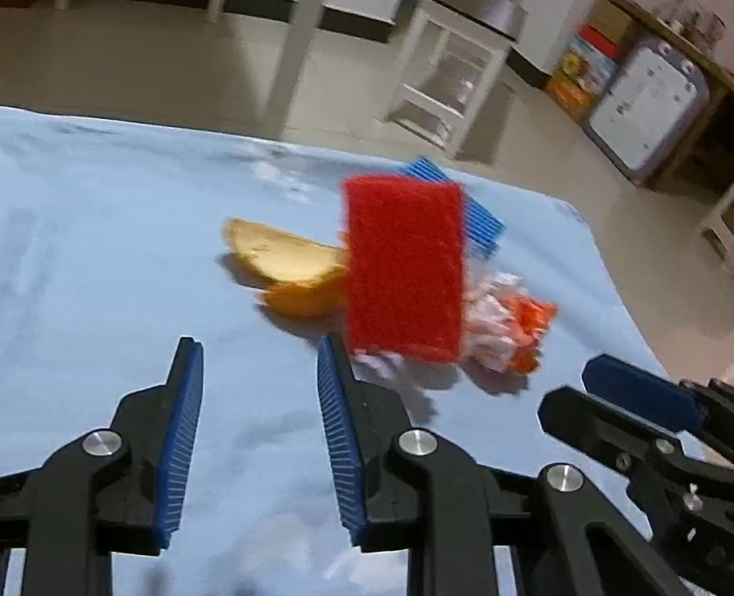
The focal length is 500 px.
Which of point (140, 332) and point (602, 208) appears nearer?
point (140, 332)

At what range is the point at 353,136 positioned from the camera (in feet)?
4.58

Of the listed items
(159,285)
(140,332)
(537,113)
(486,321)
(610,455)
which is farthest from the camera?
(537,113)

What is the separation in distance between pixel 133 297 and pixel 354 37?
209.6cm

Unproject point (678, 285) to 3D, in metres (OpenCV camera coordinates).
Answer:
(1.283, 0.006, 1.734)

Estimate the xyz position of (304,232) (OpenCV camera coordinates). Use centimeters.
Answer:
(-4.0, -4.1, 31.2)

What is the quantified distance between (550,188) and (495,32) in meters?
0.68

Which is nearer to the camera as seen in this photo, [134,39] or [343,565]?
[343,565]

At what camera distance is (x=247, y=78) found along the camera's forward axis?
1.41 meters

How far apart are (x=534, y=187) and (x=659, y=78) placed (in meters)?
1.15

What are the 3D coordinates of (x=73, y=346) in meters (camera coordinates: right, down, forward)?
(-0.133, 0.027, 0.200)

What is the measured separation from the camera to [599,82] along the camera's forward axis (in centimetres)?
227.3

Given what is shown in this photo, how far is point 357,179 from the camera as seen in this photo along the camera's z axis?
0.749 feet

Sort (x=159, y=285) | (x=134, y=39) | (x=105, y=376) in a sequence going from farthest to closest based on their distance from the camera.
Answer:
(x=134, y=39), (x=159, y=285), (x=105, y=376)

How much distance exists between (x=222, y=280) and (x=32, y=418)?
12.7 centimetres

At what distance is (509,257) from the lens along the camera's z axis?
0.38 meters

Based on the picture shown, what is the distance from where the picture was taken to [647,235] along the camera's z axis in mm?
1896

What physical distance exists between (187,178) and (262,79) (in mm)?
1321

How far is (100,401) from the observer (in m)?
0.19

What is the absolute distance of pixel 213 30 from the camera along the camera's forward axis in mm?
1552

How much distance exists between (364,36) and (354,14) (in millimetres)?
121

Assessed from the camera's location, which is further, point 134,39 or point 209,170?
point 134,39

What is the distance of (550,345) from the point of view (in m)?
0.33
